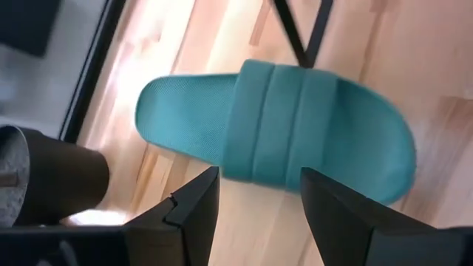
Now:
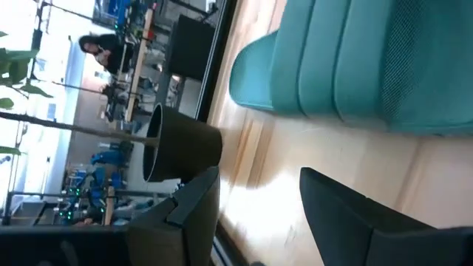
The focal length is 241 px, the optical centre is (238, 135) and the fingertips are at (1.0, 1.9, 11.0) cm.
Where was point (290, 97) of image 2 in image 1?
[243, 161]
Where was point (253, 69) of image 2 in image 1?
[167, 106]
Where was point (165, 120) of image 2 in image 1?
[31, 149]
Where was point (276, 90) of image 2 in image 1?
[230, 153]
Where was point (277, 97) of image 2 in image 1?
[229, 158]
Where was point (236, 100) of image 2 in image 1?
[145, 137]
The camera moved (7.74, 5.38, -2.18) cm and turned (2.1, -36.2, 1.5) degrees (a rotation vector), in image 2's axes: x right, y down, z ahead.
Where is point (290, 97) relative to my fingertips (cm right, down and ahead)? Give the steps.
Same point in image 1: (243, 161)
Lens distortion: small
With the camera's turn undone = (243, 161) rotated by (-2.1, 36.2, -1.5) degrees = (424, 176)
Parallax in x = 424 - 290 = 134 px
Pixels from centre = 424 - 238 = 186 px
Depth = (focal length · move right - pixels from centre · move ahead) / parallax = (241 · 7.74 - 186 · (-2.18)) / 134 = (1865.34 - (-405.48)) / 134 = 2270.82 / 134 = 16.9 cm
Right of the camera = (x - centre x) · depth / focal length = (290 - 238) · 16.9 / 241 = 3.6 cm
Down from the camera = (y - centre y) · depth / focal length = (97 - 135) · 16.9 / 241 = -2.7 cm
Offset = (right, down, depth) - fingertips = (3.6, -2.7, 16.9) - (1.0, 1.9, 11.0) = (2.6, -4.6, 5.9) cm
Is that point where the fingertips would close? no
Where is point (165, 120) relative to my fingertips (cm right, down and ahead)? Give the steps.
Same point in image 1: (31, 149)
Lens distortion: small
With the camera's turn undone = (31, 149) rotated by (-2.1, 36.2, -1.5) degrees = (219, 156)
Parallax in x = 219 - 165 = 54 px
Pixels from centre = 219 - 238 = -19 px
Depth = (focal length · move right - pixels from centre · move ahead) / parallax = (241 · 7.74 - (-19) · (-2.18)) / 54 = (1865.34 - 41.42) / 54 = 1823.92 / 54 = 33.8 cm
Right of the camera = (x - centre x) · depth / focal length = (165 - 238) · 33.8 / 241 = -10.2 cm
Down from the camera = (y - centre y) · depth / focal length = (120 - 135) · 33.8 / 241 = -2.1 cm
Offset = (right, down, depth) - fingertips = (-10.2, -2.1, 33.8) - (1.0, 1.9, 11.0) = (-11.2, -4.0, 22.8) cm
Is that point where the fingertips would close? no
